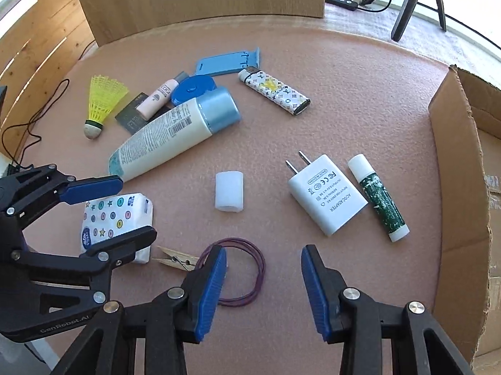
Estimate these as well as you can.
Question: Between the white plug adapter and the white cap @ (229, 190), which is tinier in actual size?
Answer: white cap

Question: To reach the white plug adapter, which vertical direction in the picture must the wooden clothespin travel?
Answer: up

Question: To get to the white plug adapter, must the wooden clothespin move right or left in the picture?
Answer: right

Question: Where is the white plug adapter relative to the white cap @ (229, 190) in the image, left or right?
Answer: right

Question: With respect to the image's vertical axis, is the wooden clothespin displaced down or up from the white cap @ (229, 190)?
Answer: down

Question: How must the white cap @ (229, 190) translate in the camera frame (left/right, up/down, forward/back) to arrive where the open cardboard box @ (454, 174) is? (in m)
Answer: 0.172 to the right, 0.012 up and 0.040 back

